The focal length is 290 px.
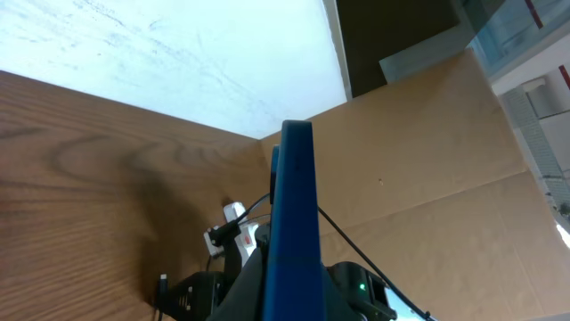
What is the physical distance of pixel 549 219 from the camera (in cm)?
80.0

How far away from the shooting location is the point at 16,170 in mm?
296

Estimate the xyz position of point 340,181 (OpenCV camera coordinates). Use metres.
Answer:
(0.186, 0.072, 1.013)

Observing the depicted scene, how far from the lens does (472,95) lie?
2.877ft

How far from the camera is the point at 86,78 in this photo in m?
0.386

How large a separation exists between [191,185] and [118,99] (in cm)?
20.6

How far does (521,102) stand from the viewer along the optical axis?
2885 millimetres

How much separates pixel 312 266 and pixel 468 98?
1.004 m

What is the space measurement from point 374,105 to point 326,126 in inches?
6.97

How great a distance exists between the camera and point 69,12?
0.281 meters

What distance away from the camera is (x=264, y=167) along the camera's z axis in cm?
106.7

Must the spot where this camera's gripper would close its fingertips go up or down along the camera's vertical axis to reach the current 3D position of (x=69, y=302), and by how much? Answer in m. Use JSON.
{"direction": "down", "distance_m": 0.114}

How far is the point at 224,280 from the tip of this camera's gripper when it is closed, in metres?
0.308

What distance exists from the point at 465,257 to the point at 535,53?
2.223 m

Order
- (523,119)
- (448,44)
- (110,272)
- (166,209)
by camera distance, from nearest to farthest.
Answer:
(110,272)
(166,209)
(448,44)
(523,119)

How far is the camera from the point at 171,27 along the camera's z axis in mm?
350

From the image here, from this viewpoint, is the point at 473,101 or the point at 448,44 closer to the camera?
the point at 473,101

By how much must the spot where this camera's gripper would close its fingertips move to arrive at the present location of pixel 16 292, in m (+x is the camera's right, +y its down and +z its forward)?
(-0.245, 0.086, 0.166)

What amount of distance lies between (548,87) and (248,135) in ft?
9.572

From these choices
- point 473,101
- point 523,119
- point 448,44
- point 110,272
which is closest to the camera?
point 110,272

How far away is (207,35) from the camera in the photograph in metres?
0.392

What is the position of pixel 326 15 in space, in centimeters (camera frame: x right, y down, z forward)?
(6.1, -22.7, 45.1)

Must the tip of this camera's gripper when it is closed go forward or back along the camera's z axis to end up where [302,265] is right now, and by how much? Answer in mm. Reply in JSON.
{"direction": "back", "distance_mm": 27}

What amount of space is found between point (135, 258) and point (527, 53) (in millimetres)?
3061

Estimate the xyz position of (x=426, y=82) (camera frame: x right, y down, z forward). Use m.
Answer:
(0.447, -0.252, 0.927)

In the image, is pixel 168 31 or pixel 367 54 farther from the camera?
pixel 367 54

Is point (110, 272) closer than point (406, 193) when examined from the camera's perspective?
Yes
